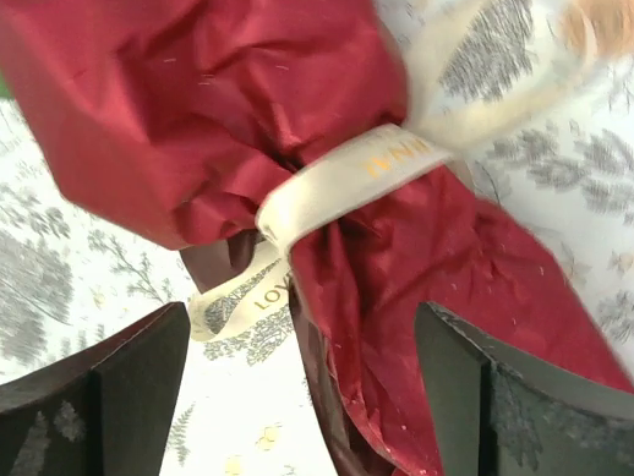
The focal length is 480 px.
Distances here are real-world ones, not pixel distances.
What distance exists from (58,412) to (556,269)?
0.673 feet

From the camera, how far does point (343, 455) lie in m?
0.25

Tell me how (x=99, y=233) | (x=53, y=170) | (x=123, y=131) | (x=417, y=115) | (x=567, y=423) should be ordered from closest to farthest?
(x=567, y=423), (x=123, y=131), (x=53, y=170), (x=417, y=115), (x=99, y=233)

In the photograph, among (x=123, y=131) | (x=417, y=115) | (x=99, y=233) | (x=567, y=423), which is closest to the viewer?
(x=567, y=423)

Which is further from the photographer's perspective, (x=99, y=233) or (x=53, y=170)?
(x=99, y=233)

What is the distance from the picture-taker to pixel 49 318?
368mm

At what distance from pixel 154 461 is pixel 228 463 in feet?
0.70

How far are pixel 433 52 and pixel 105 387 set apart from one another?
0.25 m

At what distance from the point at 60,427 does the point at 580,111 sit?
0.26m

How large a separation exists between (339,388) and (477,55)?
19.1 cm

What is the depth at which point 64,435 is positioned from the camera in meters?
0.07

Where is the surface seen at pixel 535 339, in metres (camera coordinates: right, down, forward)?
(0.094, 0.044, 0.206)

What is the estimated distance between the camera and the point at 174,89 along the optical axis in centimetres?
21.4

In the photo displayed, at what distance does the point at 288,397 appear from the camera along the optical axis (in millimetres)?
294

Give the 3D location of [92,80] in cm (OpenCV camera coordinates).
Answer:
(-9.5, -6.7, 20.2)

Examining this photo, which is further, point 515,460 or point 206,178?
point 206,178

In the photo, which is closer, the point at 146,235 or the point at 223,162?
the point at 223,162

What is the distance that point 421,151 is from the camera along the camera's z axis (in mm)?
223

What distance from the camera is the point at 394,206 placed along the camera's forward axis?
22.0 cm

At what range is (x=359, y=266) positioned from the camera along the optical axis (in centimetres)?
21.9

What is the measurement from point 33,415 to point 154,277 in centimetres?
27.8

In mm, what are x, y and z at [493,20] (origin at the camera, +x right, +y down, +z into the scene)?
(95, -117, 263)

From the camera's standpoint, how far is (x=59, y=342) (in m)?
0.36
